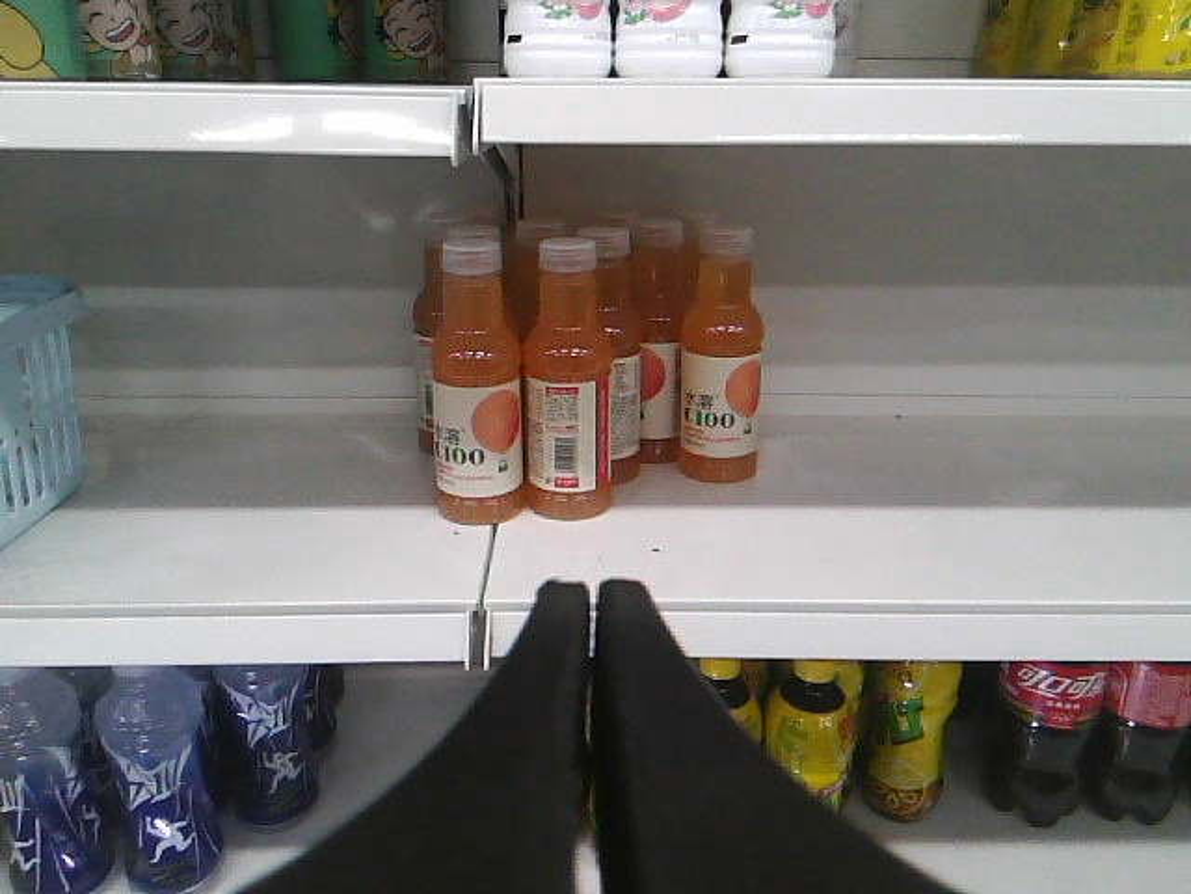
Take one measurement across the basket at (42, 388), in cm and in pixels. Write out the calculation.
True size ≈ 17.3 cm
Edge pixels: (42, 276), (42, 516)
Apparent size = 516 − 276 = 240 px
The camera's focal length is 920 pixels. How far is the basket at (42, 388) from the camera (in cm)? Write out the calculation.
Depth = focal length × true size ÷ apparent size = 920 × 17.3 ÷ 240 = 66.3 cm
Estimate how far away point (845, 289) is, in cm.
84.4
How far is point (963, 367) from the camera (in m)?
0.87
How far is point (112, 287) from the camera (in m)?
0.83
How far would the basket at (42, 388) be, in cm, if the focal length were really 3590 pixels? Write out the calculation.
Depth = focal length × true size ÷ apparent size = 3590 × 17.3 ÷ 240 = 258.8 cm
